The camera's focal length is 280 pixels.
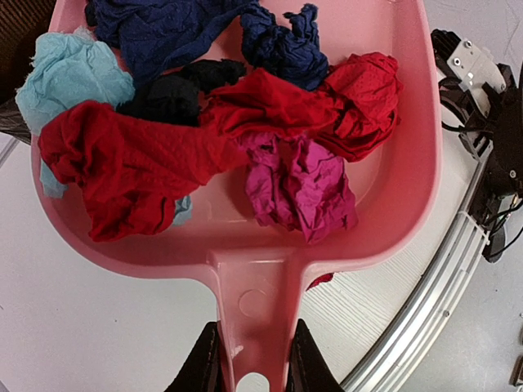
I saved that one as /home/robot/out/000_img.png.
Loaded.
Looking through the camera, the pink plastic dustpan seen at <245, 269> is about 7 cm away.
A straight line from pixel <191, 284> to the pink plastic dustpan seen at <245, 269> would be 33 cm long.
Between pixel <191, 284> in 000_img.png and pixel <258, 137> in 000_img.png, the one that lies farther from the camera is pixel <191, 284> in 000_img.png.
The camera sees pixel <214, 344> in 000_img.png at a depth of 7 cm.
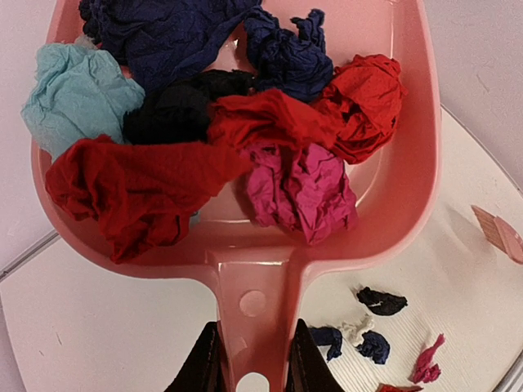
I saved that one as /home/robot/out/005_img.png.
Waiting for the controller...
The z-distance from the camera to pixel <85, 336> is 38 cm.
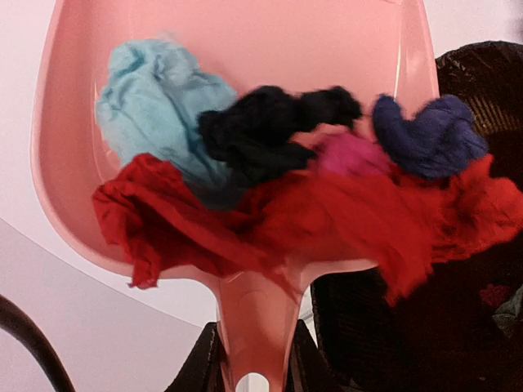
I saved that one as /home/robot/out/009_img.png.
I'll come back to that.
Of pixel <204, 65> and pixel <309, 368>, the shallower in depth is pixel <309, 368>.
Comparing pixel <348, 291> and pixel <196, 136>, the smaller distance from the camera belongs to pixel <196, 136>.
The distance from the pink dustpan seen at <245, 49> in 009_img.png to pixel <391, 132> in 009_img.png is 6 cm.
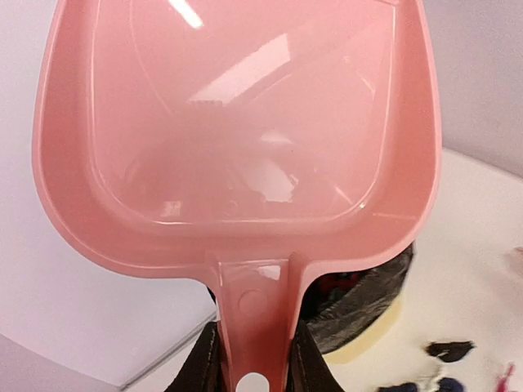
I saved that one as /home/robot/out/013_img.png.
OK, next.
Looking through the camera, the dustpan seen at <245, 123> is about 9 cm away.
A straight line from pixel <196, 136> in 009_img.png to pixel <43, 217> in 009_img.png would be 58 cm long.
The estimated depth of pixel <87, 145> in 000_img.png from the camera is 7 cm.
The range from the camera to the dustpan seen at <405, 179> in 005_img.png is 9 cm.
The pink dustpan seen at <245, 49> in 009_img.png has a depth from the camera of 10 cm.
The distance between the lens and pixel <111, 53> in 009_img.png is 9 cm.
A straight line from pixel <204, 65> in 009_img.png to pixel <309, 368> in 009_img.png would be 10 cm long.
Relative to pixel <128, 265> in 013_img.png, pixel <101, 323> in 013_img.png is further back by 45 cm.
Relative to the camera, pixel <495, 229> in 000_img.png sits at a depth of 40 cm.
